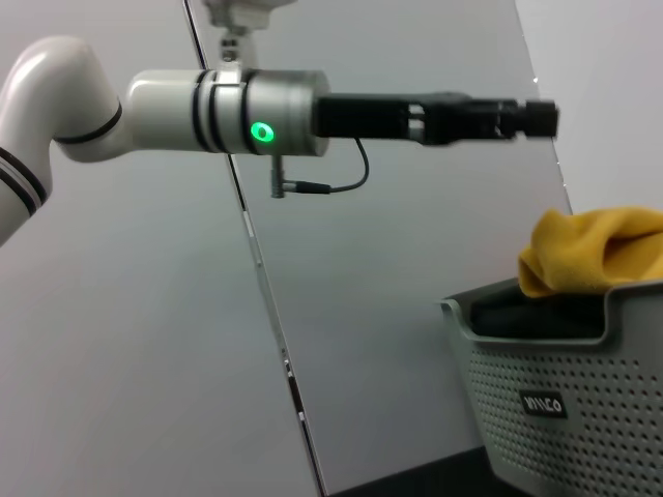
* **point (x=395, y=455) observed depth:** 74.4 centimetres
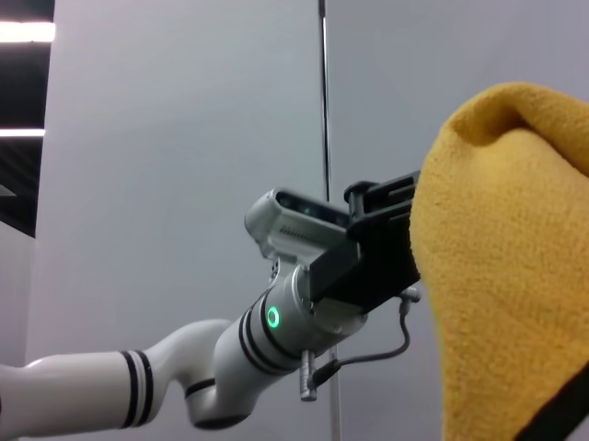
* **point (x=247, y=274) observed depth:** 73.3 centimetres
